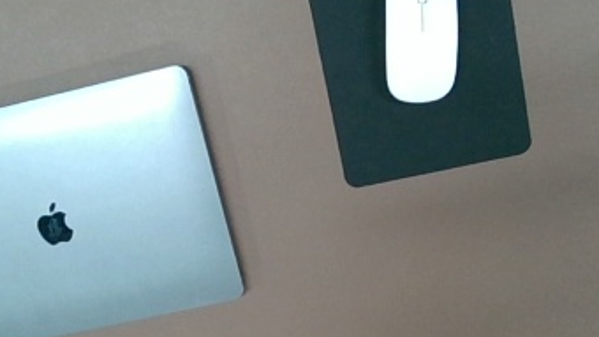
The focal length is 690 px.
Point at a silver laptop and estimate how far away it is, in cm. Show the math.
Pixel: (51, 216)
Endpoints: (21, 103), (77, 331)
Apparent size = √((77 - 21)² + (331 - 103)²) = 235 px
Physical size ≈ 21.1 cm
Depth = focal length · physical size / apparent size = 690 · 21.1 / 235 = 62.0 cm
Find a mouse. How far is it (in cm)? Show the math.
Pixel: (420, 29)
Endpoints: (386, 31), (457, 31)
Apparent size = 457 - 386 = 71 px
Physical size ≈ 5.7 cm
Depth = focal length · physical size / apparent size = 690 · 5.7 / 71 = 55.4 cm
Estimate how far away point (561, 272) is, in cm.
61.9
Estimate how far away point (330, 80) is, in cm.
58.3
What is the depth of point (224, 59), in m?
0.580
